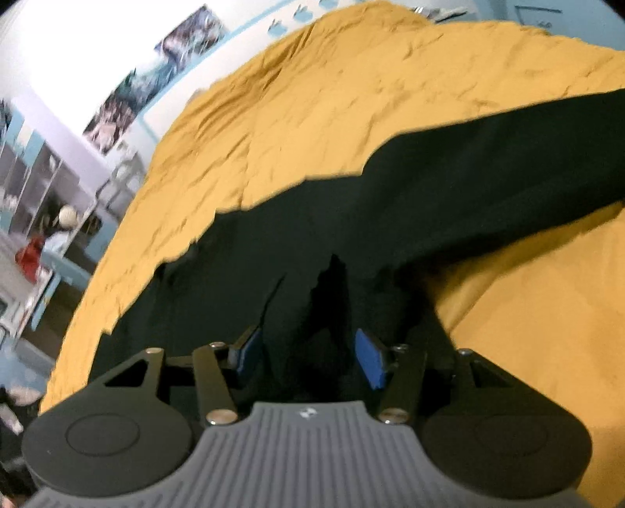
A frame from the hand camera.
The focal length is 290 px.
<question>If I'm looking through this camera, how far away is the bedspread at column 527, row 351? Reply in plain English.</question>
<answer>The bedspread at column 527, row 351 lies at roughly 11.9 centimeters from the camera.</answer>
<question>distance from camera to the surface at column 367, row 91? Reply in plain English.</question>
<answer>The depth of the surface at column 367, row 91 is 50.2 centimeters.</answer>
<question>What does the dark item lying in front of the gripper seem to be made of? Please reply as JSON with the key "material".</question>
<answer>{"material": "fabric"}</answer>
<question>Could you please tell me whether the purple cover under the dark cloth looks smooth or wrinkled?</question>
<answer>The cover is actually yellow rather than purple, and it looks wrinkled.</answer>
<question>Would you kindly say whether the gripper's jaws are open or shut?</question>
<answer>The gripper's jaws are open, with a gap between them.</answer>
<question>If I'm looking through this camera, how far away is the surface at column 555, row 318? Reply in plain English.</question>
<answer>The estimated depth of the surface at column 555, row 318 from the camera is 11.7 centimeters.</answer>
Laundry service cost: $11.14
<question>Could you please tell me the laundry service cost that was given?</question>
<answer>The laundry service cost given is $11.14.</answer>
